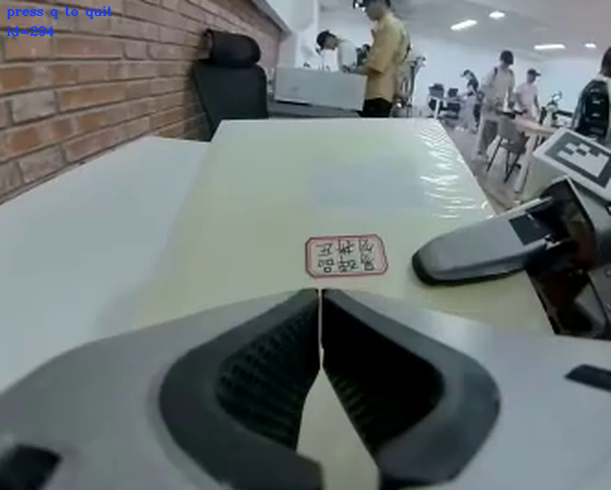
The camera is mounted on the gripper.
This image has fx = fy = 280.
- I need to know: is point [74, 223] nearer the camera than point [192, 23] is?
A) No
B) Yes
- B
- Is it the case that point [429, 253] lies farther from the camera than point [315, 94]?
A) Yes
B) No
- B
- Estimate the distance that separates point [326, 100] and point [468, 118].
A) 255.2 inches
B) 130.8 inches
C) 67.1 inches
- B
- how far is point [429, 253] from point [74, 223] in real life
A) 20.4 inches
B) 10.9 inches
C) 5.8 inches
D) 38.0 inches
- A
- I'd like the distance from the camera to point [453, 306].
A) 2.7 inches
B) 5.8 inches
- B
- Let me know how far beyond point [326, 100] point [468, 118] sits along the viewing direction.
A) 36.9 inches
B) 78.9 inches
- B
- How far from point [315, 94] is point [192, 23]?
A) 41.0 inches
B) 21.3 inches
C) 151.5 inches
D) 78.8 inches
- A
